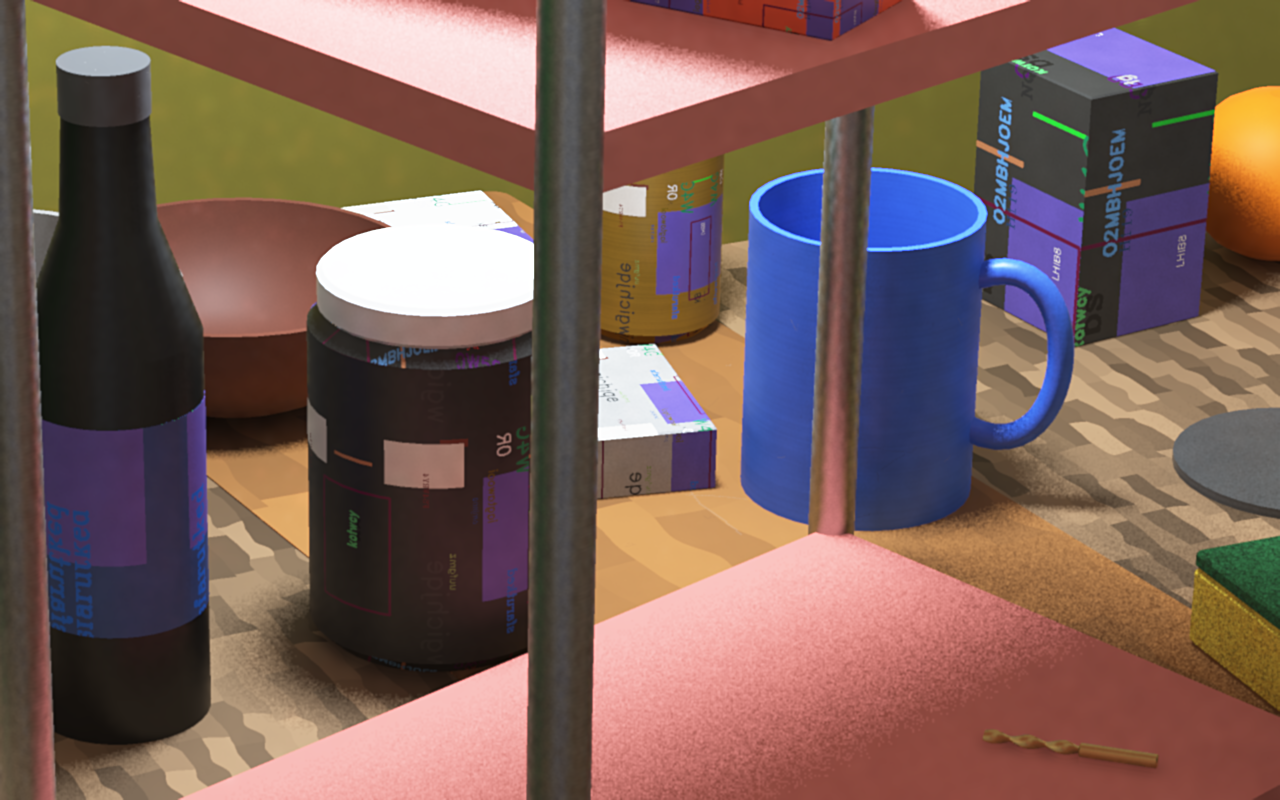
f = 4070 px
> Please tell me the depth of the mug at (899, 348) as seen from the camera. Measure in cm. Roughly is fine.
It's about 150 centimetres away.
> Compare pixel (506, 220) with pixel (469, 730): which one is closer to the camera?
Pixel (469, 730), it seems.
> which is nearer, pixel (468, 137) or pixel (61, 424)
pixel (468, 137)
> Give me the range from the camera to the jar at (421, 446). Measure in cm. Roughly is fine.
The depth is 138 centimetres.
